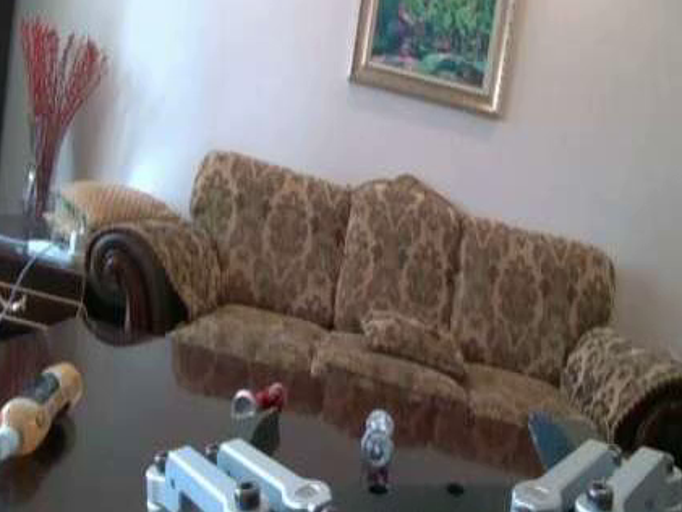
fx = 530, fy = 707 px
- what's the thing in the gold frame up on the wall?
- a painting
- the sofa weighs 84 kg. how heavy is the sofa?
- the sofa weighs 84 kg.
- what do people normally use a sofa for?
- sitting or lounging on
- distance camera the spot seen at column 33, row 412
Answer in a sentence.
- The spot seen at column 33, row 412 is at a depth of 0.81 meters.
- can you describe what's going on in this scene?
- it's a living room with a big patterned sofa against a pale wall, seen across a dark shiny table. a few small items, including an orange-yellow bottle, are lying on the table, and the gripper's metal fingers show at the bottom. there's also a framed picture above the sofa and some red branches in a vase on the left.
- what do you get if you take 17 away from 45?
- 28
